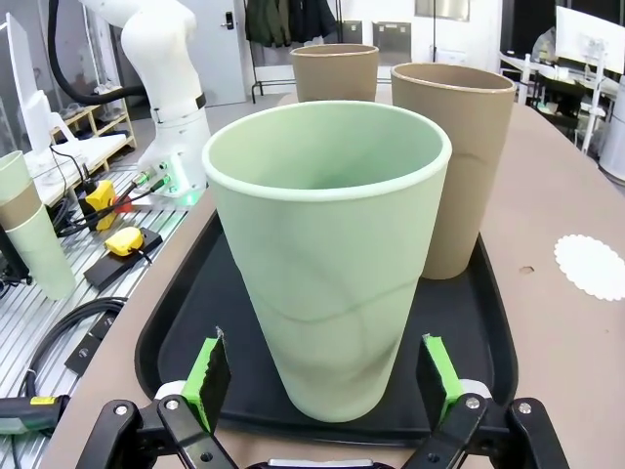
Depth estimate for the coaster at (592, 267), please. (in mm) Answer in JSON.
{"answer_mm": 272}
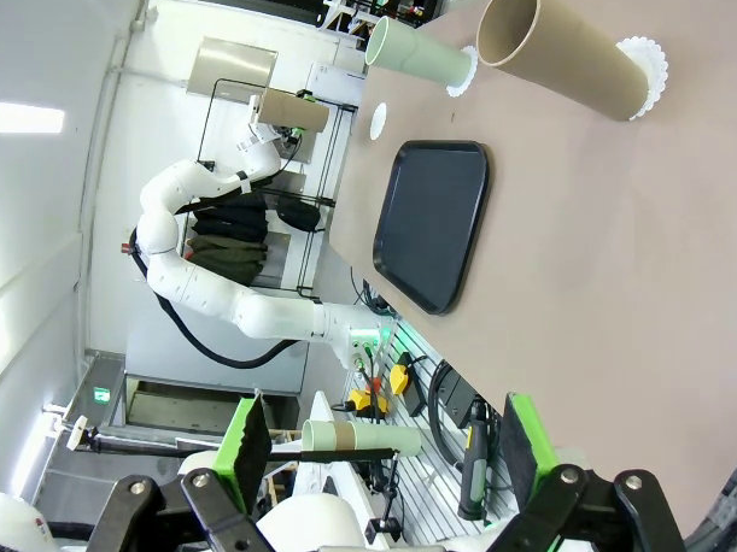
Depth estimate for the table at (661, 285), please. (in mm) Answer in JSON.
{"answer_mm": 313}
